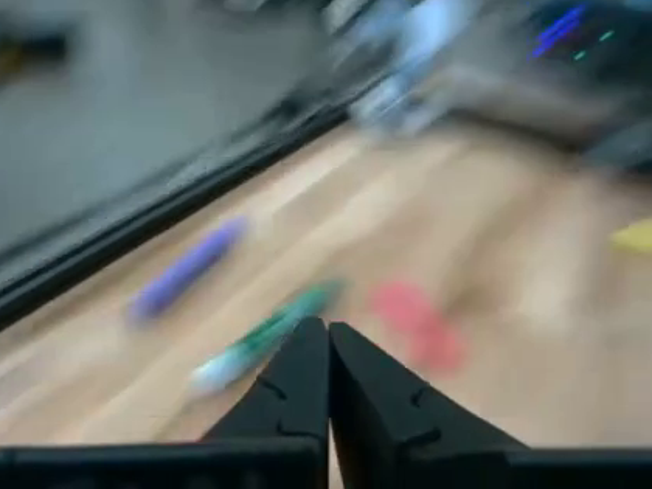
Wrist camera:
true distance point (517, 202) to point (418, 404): 18.4 inches.
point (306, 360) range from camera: 3.3 inches.
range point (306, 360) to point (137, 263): 12.4 inches.
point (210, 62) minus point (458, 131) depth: 84.4 inches.
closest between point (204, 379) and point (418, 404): Point (418, 404).
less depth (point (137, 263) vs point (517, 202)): Point (137, 263).
